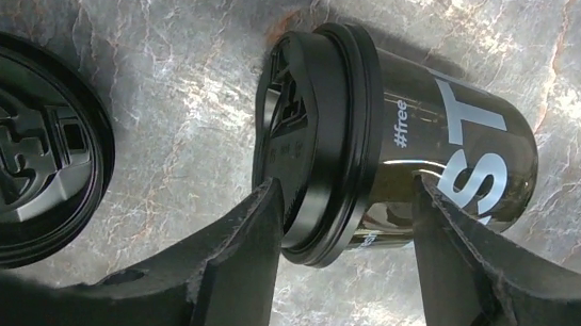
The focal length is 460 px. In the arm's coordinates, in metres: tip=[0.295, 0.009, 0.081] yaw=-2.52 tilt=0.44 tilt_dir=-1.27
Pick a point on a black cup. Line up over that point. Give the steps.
Black cup: pixel (368, 120)
Going straight down, the gripper lands at: (346, 190)
Gap right in the image ~ 0.007 m
Gap up in the image ~ 0.023 m
Image right, in the arm's axes = (cos(yaw), sin(yaw)) = (cos(-2.52), sin(-2.52)) = (-0.813, -0.582)
Image up, in the arm's axes = (-sin(yaw), cos(yaw)) = (0.582, -0.813)
Move = gap right * image right + gap up * image up = 0.007 * (-0.813, -0.582) + 0.023 * (0.582, -0.813) = (0.008, -0.023) m
Target = tip + move = (0.295, 0.009) + (0.008, -0.023) = (0.303, -0.014) m
Length of the move = sqrt(0.008**2 + (-0.023)**2) = 0.024 m
Already lined up (within 0.02 m)? 0.024 >= 0.02, so no
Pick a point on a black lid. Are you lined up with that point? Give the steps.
Black lid: pixel (321, 84)
Going straight down, the gripper lands at: (346, 190)
Gap right in the image ~ -0.006 m
Gap up in the image ~ 0.033 m
Image right, in the arm's axes = (cos(yaw), sin(yaw)) = (cos(-2.52), sin(-2.52)) = (-0.813, -0.582)
Image up, in the arm's axes = (-sin(yaw), cos(yaw)) = (0.582, -0.813)
Move = gap right * image right + gap up * image up = -0.006 * (-0.813, -0.582) + 0.033 * (0.582, -0.813) = (0.024, -0.023) m
Target = tip + move = (0.295, 0.009) + (0.024, -0.023) = (0.319, -0.014) m
Length of the move = sqrt(0.024**2 + (-0.023)**2) = 0.033 m
Lined up (within 0.02 m)? 0.033 >= 0.02, so no
